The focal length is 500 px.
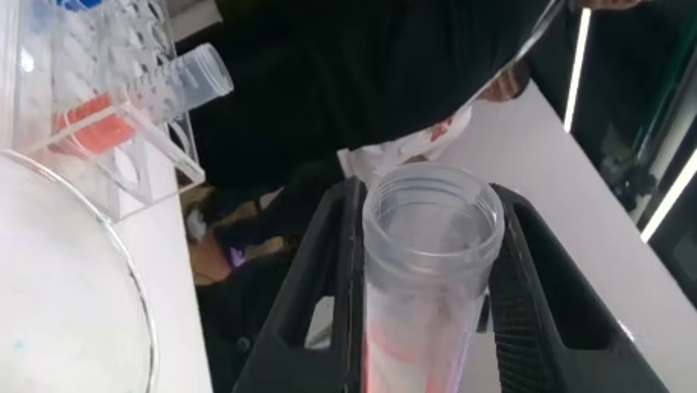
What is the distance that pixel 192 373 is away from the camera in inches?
13.45

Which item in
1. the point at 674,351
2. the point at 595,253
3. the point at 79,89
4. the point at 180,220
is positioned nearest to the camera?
the point at 79,89

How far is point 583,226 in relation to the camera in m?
3.25

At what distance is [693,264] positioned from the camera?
3933 mm

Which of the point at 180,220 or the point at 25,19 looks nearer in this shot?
the point at 25,19

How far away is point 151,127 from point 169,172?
0.555 feet

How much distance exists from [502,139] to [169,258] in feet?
10.78

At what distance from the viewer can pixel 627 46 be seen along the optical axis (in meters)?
3.82

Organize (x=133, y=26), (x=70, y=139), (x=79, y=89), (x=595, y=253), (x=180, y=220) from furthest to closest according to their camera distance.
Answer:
1. (x=595, y=253)
2. (x=180, y=220)
3. (x=133, y=26)
4. (x=79, y=89)
5. (x=70, y=139)

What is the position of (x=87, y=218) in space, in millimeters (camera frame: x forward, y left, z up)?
(321, 163, -14)

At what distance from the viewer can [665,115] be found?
12.066 ft

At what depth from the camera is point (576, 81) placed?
4.15 metres

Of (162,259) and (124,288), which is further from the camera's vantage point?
(162,259)

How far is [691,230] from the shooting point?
3.90 metres

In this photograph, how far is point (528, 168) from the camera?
3.38 meters

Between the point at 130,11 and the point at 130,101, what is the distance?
127mm

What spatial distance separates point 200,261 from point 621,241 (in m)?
2.65

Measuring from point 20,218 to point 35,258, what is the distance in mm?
22

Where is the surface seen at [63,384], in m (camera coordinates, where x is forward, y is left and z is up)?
(0.239, 0.135, -0.089)

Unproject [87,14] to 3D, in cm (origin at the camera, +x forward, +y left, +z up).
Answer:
(39.1, 19.4, 13.6)

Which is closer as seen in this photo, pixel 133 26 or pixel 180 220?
pixel 133 26

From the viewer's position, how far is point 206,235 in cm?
237.2

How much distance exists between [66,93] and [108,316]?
144 millimetres
